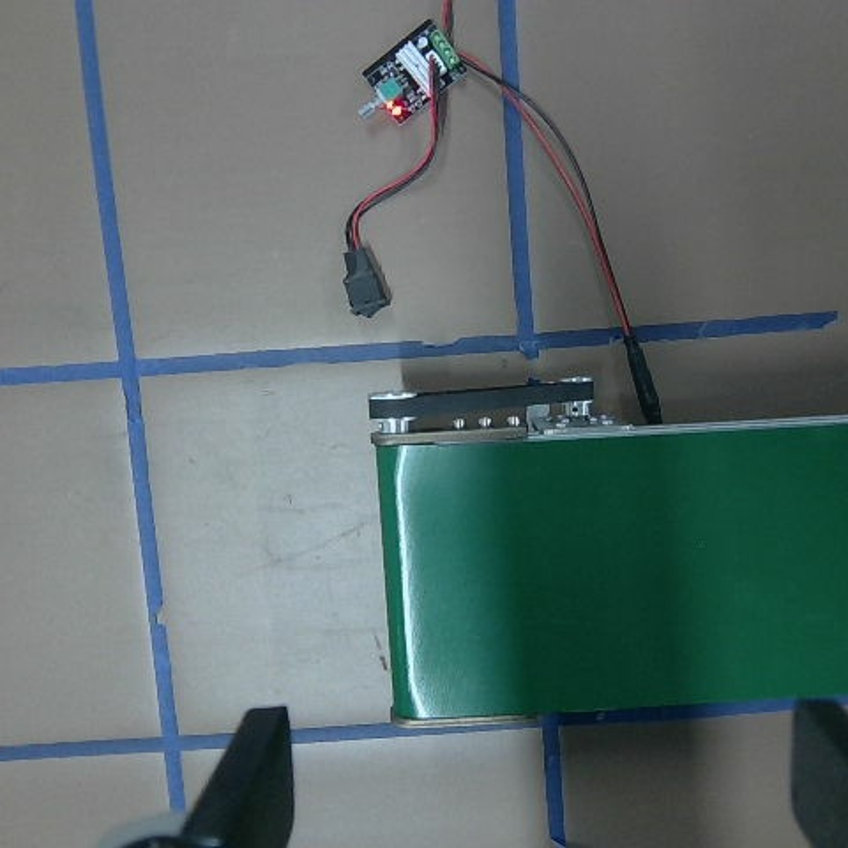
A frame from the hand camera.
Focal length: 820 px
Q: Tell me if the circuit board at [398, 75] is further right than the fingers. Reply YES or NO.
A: NO
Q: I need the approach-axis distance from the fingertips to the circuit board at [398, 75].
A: 33.2 centimeters
